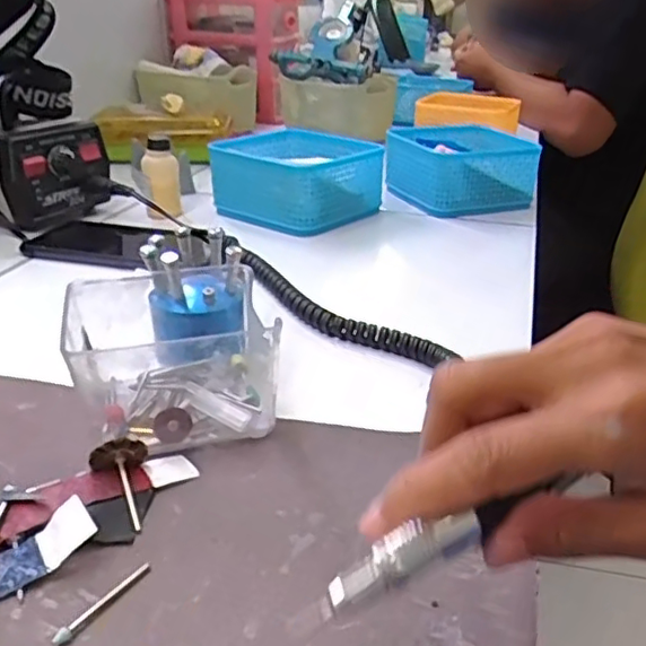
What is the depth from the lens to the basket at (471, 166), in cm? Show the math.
Edge pixels: (385, 171), (537, 171)
True span across the line of sight ≈ 16.5 cm
Span in pixels = 537 - 385 = 152 px
Focal length ≈ 680 px
Distance = focal length × true span / span in pixels = 680 × 16.5 / 152 = 73.8 cm
